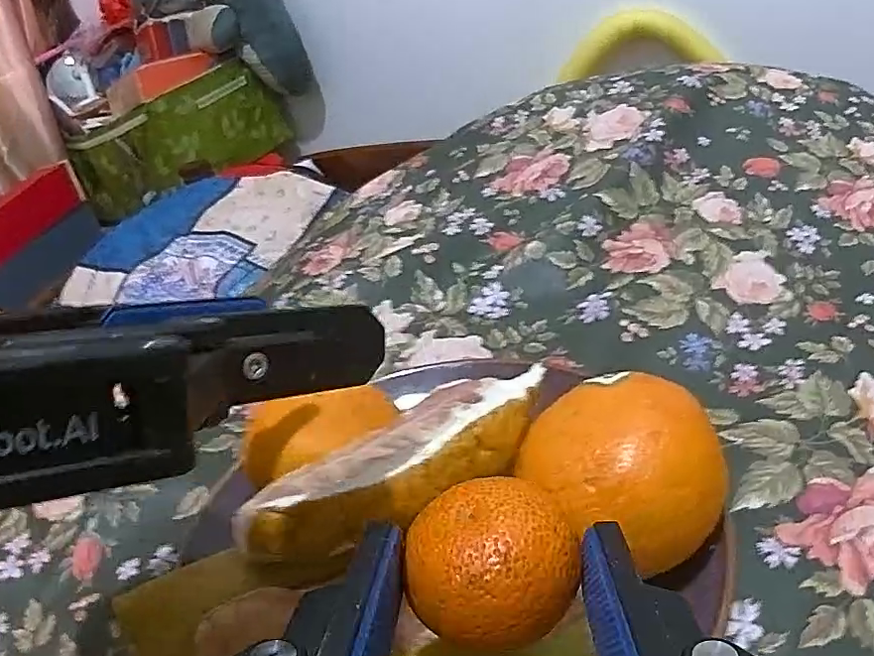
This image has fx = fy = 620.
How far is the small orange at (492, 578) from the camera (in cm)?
11.8
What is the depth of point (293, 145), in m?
1.66
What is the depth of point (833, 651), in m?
0.15
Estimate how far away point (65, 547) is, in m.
0.23
